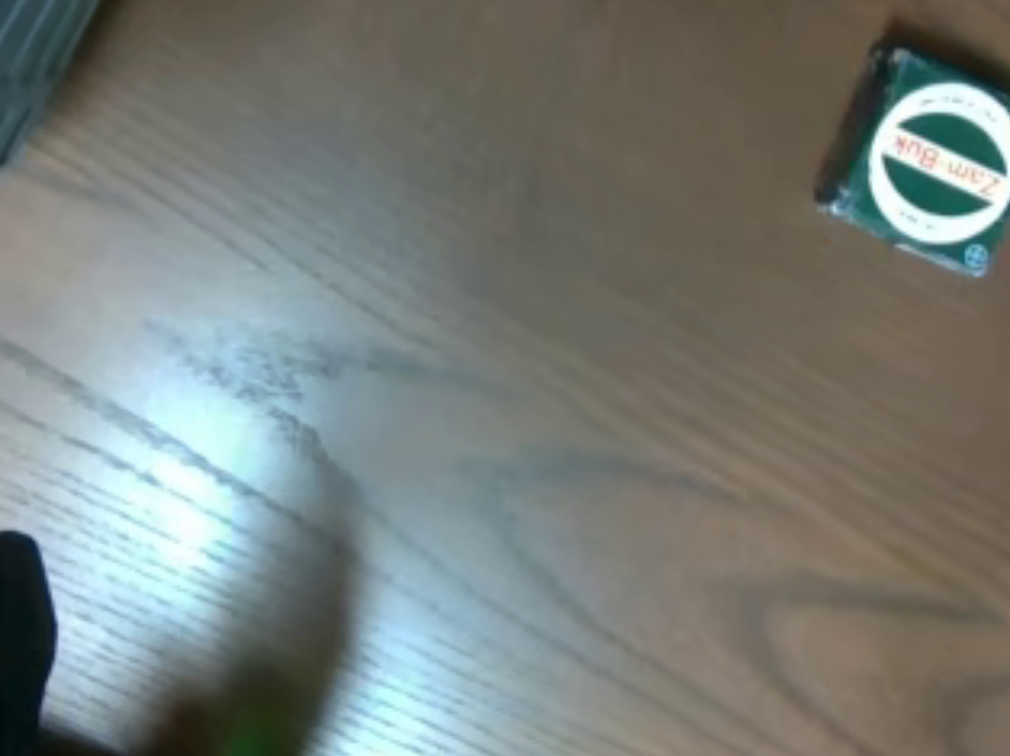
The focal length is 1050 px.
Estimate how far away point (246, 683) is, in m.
0.392
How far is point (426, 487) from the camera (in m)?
0.388
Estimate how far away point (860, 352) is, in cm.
39.6
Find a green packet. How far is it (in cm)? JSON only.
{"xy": [937, 159], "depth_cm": 36.2}
